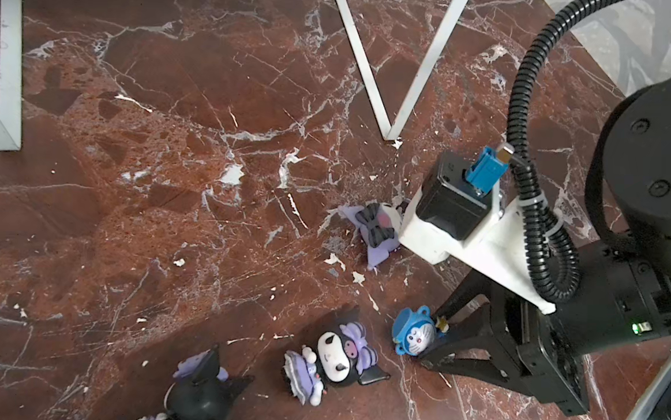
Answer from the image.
Guess how far the surface at (115,314) is from the lens.
Approximately 26 cm
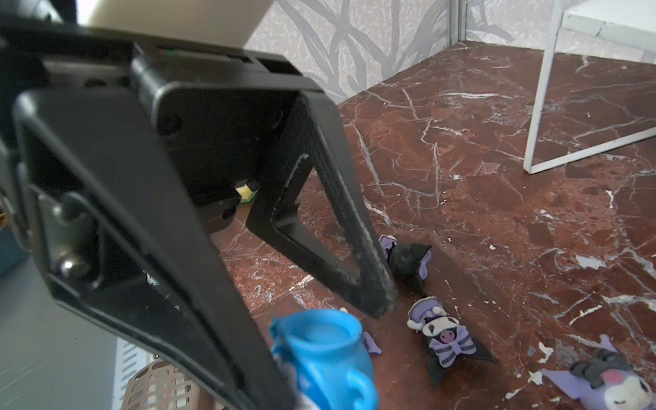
Guess how far the surface at (253,134) is from the lens.
Approximately 12 cm
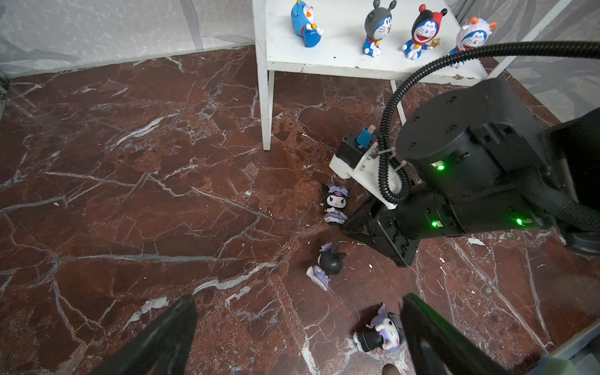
Guess how far the surface at (57,165) is from the lens.
Approximately 34 cm
